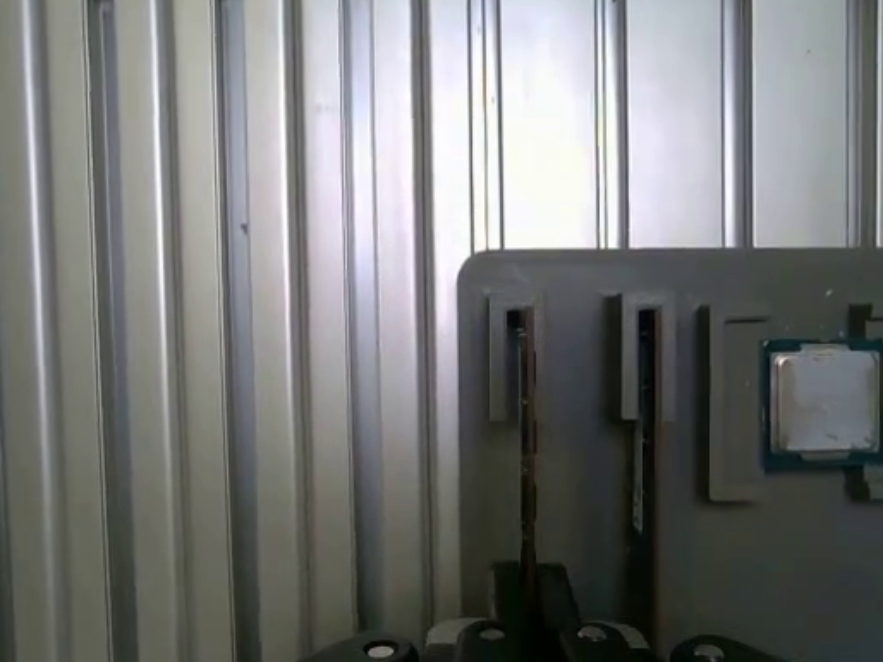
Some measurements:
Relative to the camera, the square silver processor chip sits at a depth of nineteen centimetres.
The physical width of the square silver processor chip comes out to three centimetres.
